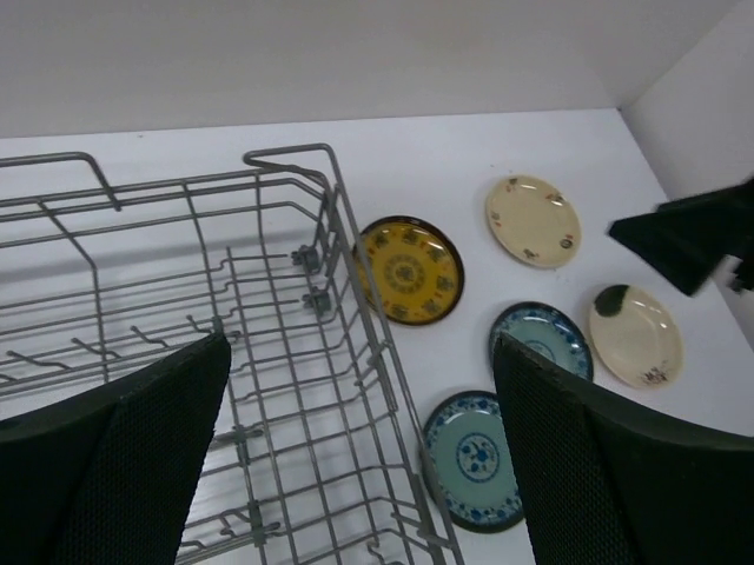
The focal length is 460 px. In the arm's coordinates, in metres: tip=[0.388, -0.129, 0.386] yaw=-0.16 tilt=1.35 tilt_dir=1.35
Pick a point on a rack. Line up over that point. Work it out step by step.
Rack: at (121, 271)
Spot straight below the gripper: (273, 455)
Gap right in the image ≈ -0.182 m
Gap up in the image ≈ 0.182 m
Image right, in the arm's axes = (cos(yaw), sin(yaw)) = (cos(-0.16), sin(-0.16)) = (0.987, -0.159)
Image up, in the arm's axes = (-sin(yaw), cos(yaw)) = (0.159, 0.987)
Move = gap right · image right + gap up · image up = -0.182 · (0.987, -0.159) + 0.182 · (0.159, 0.987) = (-0.151, 0.209) m
Goal = tip + move = (0.388, -0.129) + (-0.151, 0.209) = (0.237, 0.080) m
Length of the move = √((-0.151)² + 0.209²) = 0.258 m
Lined up already (within 0.02 m)? 0.258 ≥ 0.02, so no
